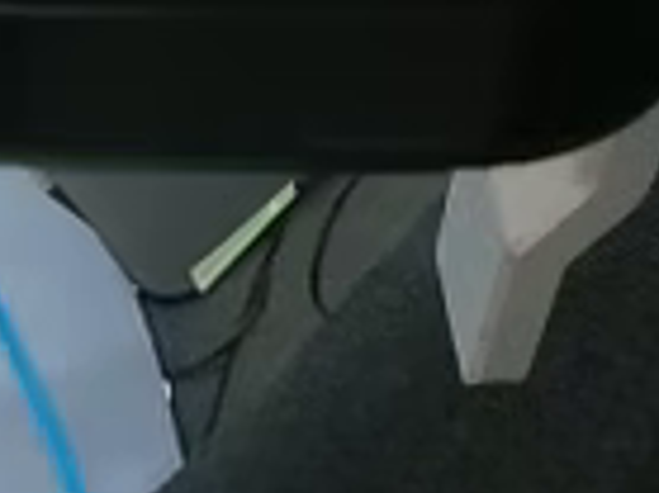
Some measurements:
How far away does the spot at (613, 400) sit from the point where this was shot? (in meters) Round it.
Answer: That's 0.75 meters.
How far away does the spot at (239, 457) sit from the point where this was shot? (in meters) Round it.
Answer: That's 0.86 meters.
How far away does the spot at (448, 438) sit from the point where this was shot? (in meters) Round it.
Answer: That's 0.78 meters.
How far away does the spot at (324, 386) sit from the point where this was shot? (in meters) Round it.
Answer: That's 0.85 meters.
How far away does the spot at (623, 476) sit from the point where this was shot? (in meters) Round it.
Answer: That's 0.74 meters.
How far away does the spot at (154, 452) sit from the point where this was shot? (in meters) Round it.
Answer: That's 1.13 meters.
